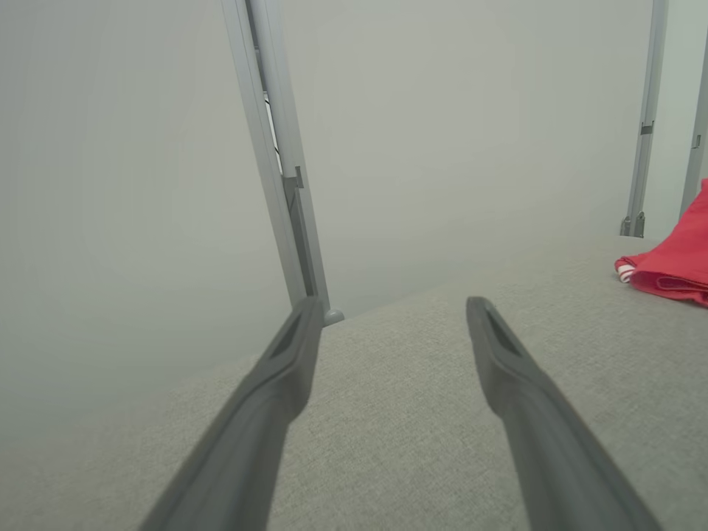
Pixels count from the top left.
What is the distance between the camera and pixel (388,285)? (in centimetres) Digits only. 71.4
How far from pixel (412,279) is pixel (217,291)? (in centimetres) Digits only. 36.2
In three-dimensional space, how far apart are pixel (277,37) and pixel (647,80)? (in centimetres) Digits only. 95.2
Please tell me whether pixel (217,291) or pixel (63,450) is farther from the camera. pixel (217,291)
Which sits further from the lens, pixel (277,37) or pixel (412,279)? pixel (412,279)
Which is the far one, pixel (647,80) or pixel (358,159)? pixel (647,80)
